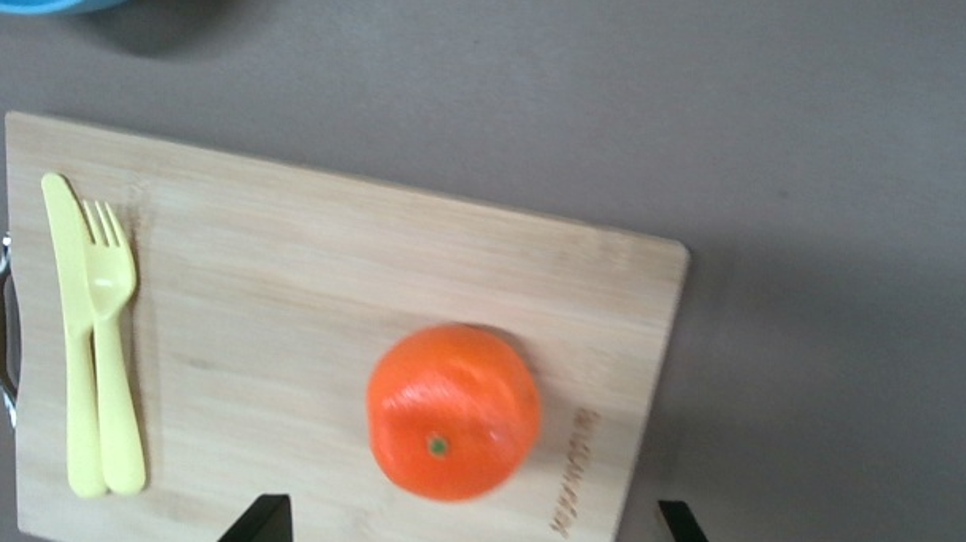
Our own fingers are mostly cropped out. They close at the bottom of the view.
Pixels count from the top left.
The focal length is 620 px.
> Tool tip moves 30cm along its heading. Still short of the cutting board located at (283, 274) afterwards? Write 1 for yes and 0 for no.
0
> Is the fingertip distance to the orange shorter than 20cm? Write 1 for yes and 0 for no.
1
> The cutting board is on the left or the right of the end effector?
left
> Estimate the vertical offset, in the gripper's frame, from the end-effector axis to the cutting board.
up 6.3cm
